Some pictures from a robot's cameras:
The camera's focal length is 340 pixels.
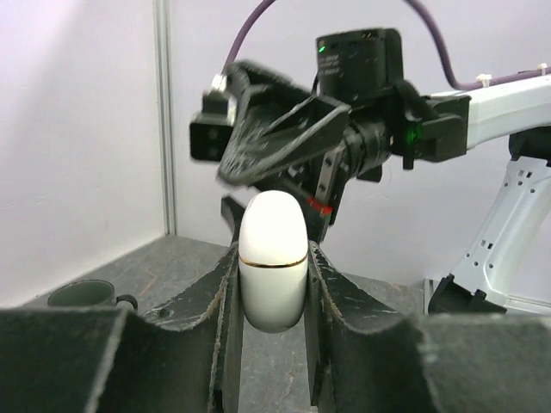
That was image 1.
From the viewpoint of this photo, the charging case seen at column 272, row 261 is 9.9 cm away.
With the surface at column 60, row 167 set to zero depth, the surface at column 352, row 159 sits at -43.1 cm.
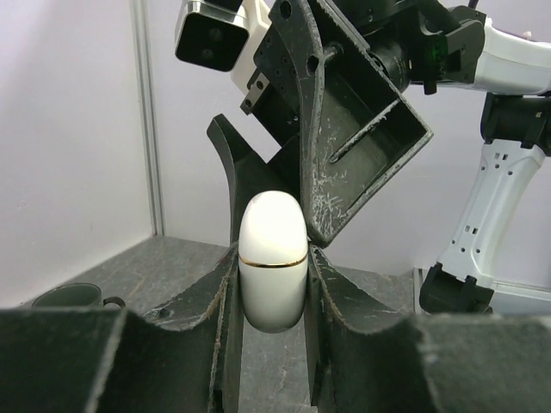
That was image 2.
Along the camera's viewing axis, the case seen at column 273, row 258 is 10.0 cm out.
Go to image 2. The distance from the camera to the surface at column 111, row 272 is 76.2 cm.
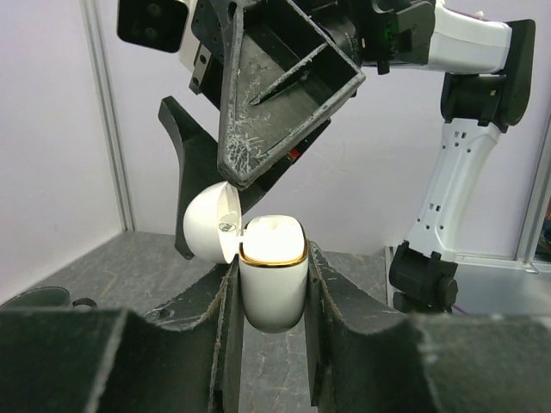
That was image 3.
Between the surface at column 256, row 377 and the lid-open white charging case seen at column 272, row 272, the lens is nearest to the lid-open white charging case seen at column 272, row 272.
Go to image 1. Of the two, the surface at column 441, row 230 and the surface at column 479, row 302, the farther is the surface at column 441, row 230.
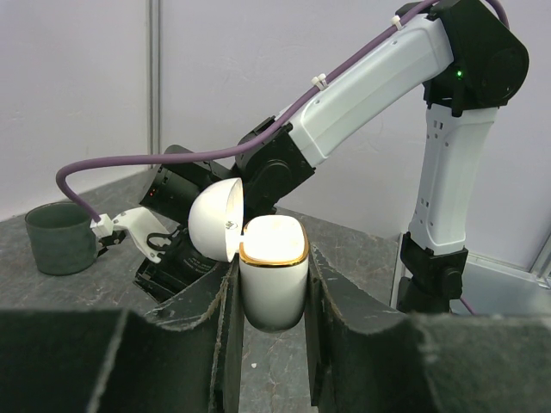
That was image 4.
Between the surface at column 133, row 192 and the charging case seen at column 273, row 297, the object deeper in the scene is the surface at column 133, row 192.
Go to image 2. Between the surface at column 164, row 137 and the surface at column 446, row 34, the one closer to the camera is the surface at column 446, row 34.
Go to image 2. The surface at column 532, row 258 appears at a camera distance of 70.2 cm.
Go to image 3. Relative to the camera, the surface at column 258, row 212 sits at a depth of 87.0 cm.
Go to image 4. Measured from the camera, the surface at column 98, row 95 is 78.0 cm away.
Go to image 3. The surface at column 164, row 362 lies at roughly 4.8 cm from the camera.
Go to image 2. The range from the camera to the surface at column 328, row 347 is 7.0 cm.
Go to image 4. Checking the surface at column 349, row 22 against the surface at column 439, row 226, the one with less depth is the surface at column 439, row 226.
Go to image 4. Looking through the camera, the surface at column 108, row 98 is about 80.7 cm away.
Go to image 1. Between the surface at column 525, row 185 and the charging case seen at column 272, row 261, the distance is 46.0 cm.
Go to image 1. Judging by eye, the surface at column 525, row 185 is 42.9 cm from the camera.
